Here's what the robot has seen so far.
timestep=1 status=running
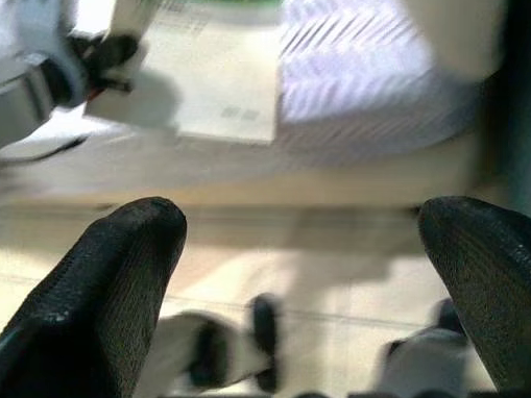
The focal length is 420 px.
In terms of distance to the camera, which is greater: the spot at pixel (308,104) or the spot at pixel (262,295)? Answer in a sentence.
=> The spot at pixel (262,295) is the farther one.
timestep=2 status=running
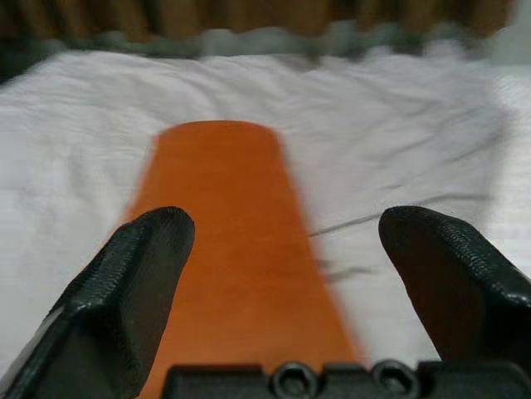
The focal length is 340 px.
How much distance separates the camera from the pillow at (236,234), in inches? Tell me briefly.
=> Around 12.0 inches.
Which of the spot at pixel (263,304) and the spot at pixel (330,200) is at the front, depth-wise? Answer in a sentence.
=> That would be the spot at pixel (263,304).
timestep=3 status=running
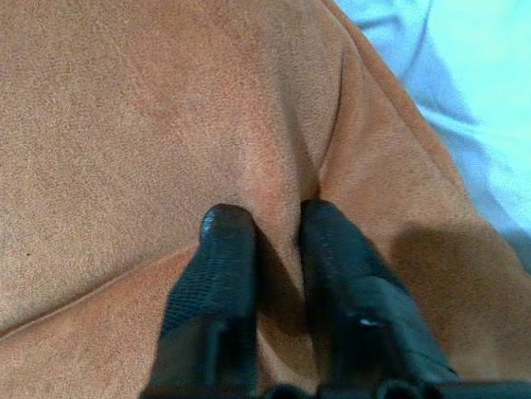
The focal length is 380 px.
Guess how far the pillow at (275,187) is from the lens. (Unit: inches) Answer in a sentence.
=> The depth is 3.5 inches.
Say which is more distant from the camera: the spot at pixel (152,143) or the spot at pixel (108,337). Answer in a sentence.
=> I think the spot at pixel (108,337).
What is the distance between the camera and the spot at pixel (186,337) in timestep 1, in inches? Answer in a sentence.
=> It's about 17.8 inches away.
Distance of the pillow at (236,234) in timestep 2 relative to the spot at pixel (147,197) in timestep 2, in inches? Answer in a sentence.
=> I get 5.4 inches.
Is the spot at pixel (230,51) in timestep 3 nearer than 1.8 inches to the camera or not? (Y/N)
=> N.
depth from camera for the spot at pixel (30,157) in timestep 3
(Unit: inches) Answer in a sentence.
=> I'd estimate 3.9 inches.
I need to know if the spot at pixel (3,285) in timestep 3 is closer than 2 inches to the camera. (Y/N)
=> N.
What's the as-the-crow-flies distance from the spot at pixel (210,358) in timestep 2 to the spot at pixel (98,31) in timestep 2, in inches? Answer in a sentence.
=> It comes to 43.4 inches.
